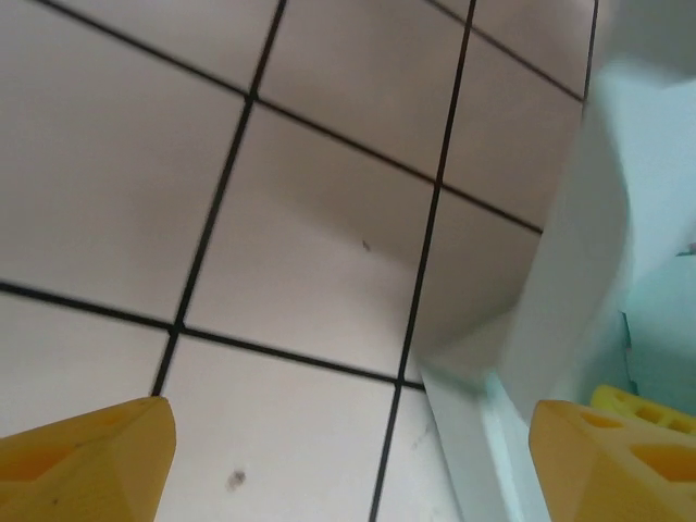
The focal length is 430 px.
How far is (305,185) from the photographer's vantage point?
188 mm

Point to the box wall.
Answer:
(620,218)

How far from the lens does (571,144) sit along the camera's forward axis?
270mm

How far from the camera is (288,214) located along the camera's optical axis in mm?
183

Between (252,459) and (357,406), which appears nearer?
(252,459)

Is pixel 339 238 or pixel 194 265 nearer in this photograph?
pixel 194 265

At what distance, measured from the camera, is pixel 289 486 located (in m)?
0.17

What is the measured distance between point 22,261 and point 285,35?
0.458 ft

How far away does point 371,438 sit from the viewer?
0.614 ft

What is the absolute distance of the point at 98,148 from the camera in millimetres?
155

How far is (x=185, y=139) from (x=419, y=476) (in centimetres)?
17.7

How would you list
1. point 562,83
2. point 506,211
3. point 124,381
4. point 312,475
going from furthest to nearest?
1. point 562,83
2. point 506,211
3. point 312,475
4. point 124,381

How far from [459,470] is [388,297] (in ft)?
0.28

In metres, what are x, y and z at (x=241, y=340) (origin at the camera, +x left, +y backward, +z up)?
(0.041, -0.169, -0.030)

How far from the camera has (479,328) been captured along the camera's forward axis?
220mm

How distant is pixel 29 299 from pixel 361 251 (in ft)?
0.41

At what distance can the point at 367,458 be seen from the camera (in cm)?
18.5

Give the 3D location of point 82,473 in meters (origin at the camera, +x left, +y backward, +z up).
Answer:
(0.039, -0.063, -0.031)
